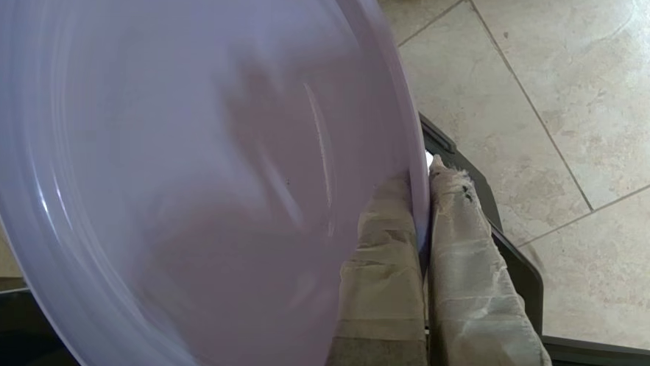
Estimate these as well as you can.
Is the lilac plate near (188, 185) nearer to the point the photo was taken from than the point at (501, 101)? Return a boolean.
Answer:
true
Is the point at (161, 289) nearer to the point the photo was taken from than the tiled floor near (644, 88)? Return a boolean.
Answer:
true
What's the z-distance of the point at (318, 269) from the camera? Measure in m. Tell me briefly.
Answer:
The distance between the lens and the point at (318, 269) is 0.173 m.
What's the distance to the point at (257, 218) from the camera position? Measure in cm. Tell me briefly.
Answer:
In camera coordinates, the point at (257, 218) has a depth of 18.3 cm.
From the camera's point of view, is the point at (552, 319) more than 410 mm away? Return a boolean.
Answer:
true
